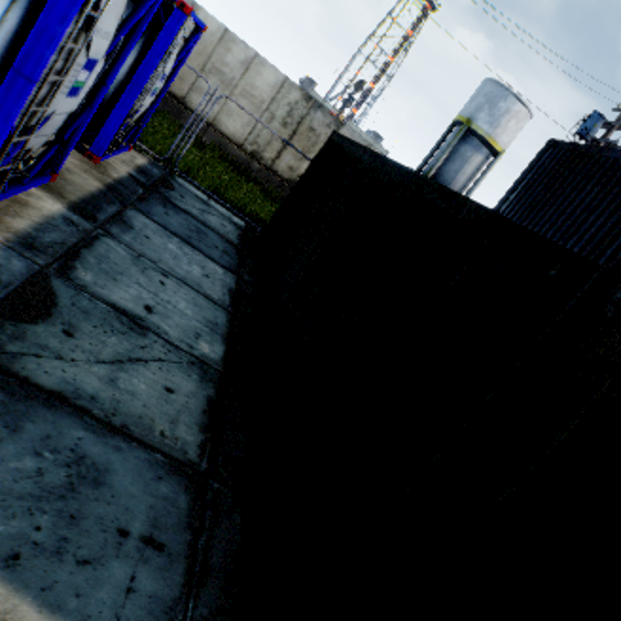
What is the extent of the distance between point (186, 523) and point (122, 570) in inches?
29.3

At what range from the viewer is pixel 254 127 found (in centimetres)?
2208

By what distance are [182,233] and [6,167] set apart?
430 centimetres

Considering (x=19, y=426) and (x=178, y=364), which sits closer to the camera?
(x=19, y=426)

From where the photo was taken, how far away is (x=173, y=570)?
3.85 meters

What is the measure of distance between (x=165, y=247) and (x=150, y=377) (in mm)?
4046

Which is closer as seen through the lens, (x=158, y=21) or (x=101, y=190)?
(x=101, y=190)

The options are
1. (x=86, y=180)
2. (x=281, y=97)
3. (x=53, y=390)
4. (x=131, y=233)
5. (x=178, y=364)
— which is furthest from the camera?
(x=281, y=97)

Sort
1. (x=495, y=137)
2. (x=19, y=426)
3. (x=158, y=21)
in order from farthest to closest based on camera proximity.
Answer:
(x=495, y=137) → (x=158, y=21) → (x=19, y=426)

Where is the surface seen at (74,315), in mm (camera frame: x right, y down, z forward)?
(-2194, 57, 5906)

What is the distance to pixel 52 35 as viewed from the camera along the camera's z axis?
18.4ft

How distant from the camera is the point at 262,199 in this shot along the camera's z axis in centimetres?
1824

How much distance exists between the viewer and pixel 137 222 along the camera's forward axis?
9584 mm

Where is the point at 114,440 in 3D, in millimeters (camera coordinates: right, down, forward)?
(-1456, 983, 4639)

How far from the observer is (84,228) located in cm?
798

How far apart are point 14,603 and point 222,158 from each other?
1882cm

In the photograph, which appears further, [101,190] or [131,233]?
[101,190]

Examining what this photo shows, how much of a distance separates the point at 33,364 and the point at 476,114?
3964 cm

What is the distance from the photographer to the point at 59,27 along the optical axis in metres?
5.58

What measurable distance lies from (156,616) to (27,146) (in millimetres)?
5563

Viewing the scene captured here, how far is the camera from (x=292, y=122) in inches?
870

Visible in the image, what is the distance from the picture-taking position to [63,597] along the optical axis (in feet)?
10.6

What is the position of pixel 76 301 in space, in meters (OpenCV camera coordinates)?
(-2.27, -0.07, 6.15)
